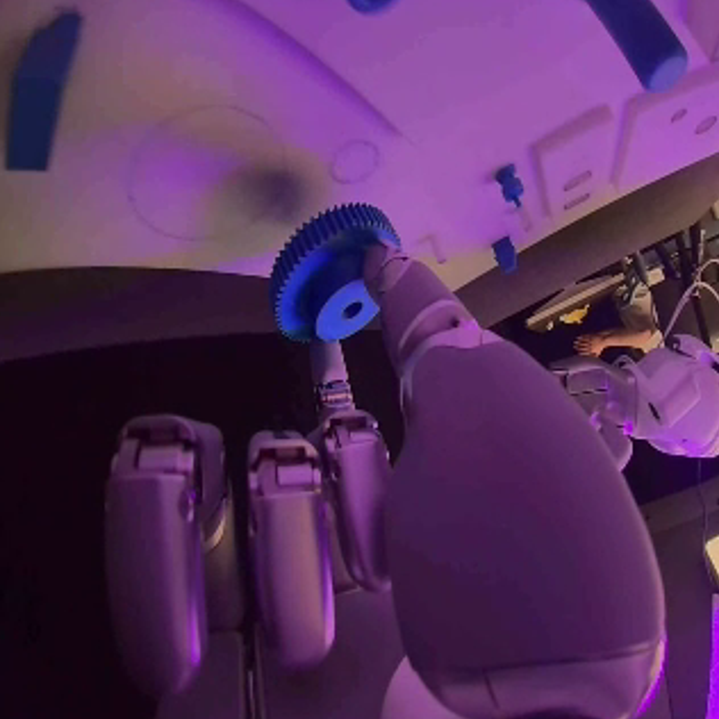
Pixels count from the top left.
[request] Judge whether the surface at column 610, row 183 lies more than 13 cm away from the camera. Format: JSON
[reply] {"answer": true}
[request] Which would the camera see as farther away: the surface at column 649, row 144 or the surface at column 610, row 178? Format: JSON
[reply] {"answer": "surface at column 610, row 178"}
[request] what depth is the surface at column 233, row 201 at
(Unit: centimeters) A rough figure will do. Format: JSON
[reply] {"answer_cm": 13}
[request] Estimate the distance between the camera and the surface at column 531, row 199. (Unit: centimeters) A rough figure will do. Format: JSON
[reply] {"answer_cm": 21}
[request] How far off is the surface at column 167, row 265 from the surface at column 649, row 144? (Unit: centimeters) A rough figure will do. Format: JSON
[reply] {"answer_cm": 31}
